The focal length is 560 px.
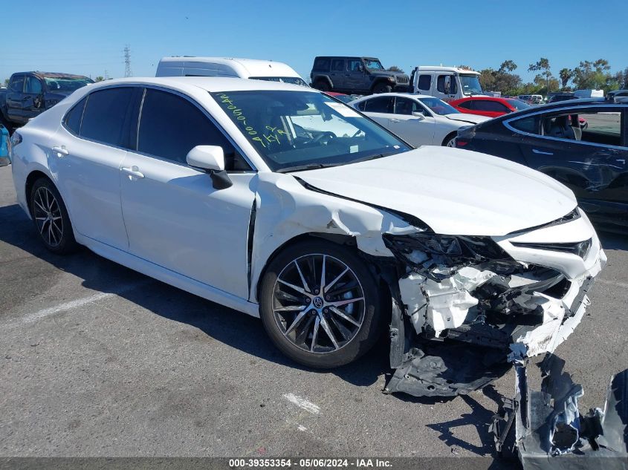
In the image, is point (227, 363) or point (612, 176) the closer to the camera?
point (227, 363)

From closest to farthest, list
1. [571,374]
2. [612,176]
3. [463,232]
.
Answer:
1. [463,232]
2. [571,374]
3. [612,176]

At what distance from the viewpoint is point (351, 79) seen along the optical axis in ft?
79.7

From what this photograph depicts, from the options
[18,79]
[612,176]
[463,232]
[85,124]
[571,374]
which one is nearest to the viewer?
[463,232]

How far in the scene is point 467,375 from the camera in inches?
122

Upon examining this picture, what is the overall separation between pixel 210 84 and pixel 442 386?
275cm

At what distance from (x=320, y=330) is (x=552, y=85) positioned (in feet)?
256

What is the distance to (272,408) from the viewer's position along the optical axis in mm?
3031

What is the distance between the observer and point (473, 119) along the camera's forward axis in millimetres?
11961

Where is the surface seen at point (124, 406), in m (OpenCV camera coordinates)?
(-1.03, 0.93, 3.04)

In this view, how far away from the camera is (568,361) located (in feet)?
11.5

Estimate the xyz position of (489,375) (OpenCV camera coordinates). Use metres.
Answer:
(0.97, 0.78, 3.09)

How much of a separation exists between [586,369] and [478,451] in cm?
115

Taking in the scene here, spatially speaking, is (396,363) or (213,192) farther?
(213,192)

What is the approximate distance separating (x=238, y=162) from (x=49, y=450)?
1.94 meters

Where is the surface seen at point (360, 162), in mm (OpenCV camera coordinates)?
(321, -500, 3836)

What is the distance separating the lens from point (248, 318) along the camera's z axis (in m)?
4.14

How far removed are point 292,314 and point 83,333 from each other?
154 centimetres

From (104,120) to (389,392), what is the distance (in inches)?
127

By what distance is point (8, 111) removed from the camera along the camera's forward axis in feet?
56.0

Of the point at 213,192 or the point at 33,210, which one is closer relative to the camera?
the point at 213,192

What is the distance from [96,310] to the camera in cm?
423

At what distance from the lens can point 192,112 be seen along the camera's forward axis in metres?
3.95
